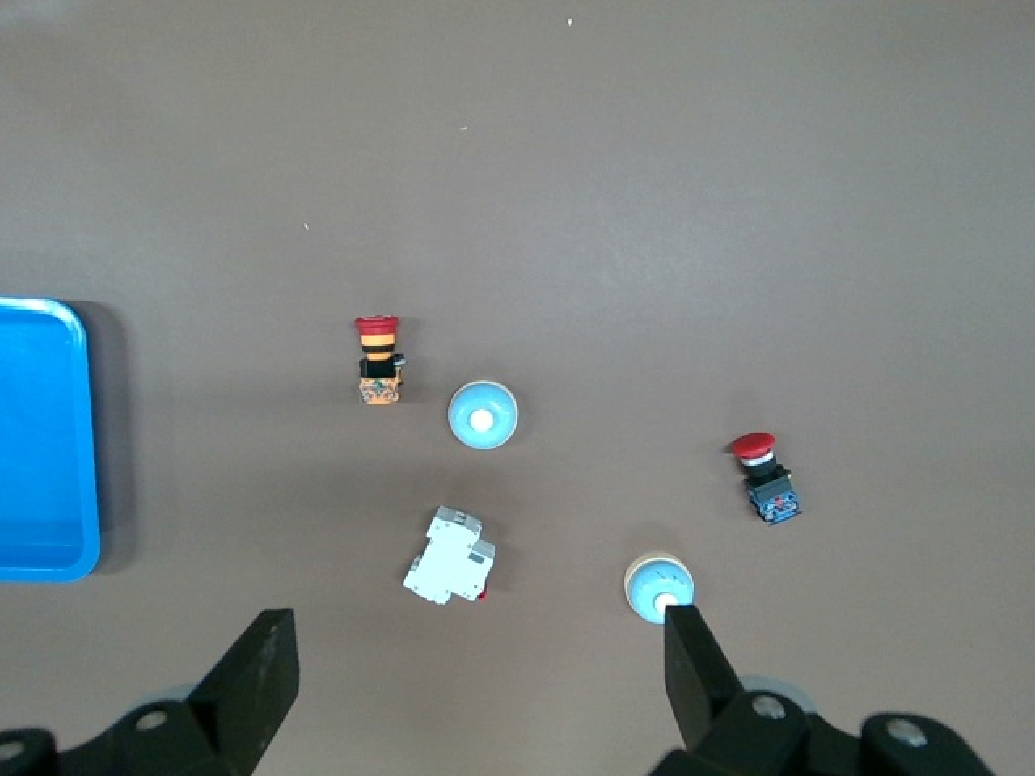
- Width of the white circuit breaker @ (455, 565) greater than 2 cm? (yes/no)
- yes
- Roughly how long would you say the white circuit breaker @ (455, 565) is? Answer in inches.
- 3.3 in
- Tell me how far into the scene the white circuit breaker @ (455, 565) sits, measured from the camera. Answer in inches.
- 22.3 in
